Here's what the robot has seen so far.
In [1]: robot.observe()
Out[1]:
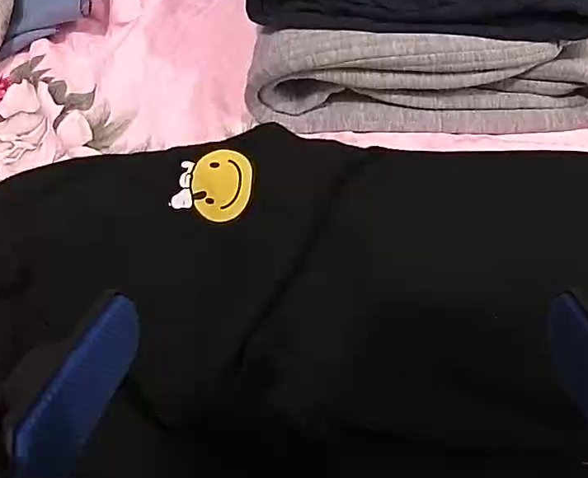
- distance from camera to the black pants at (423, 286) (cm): 25
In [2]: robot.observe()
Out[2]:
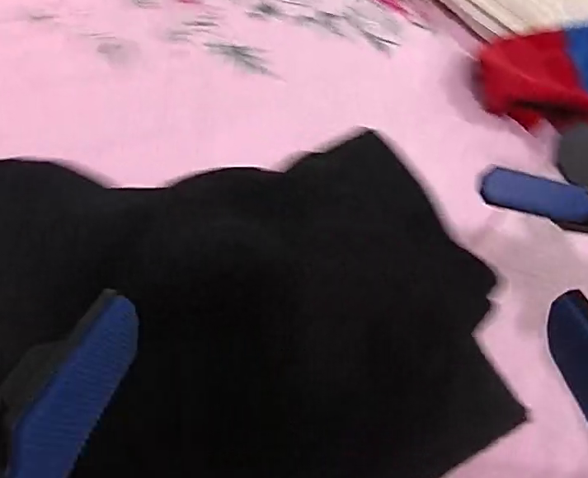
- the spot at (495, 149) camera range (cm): 44
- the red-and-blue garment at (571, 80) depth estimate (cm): 48
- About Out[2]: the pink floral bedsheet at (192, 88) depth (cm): 37
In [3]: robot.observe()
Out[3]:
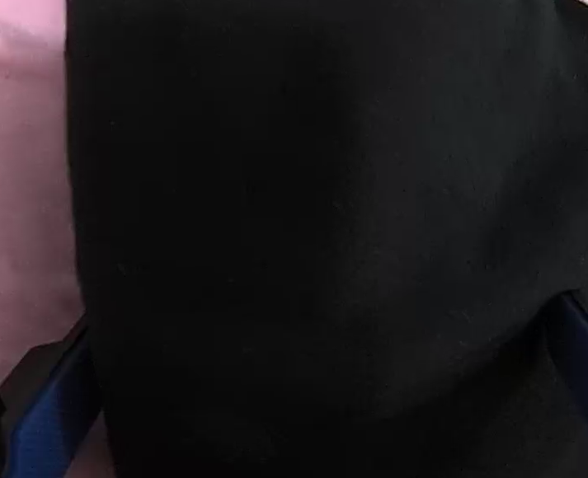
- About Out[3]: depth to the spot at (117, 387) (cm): 10
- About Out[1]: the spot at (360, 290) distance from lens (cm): 25
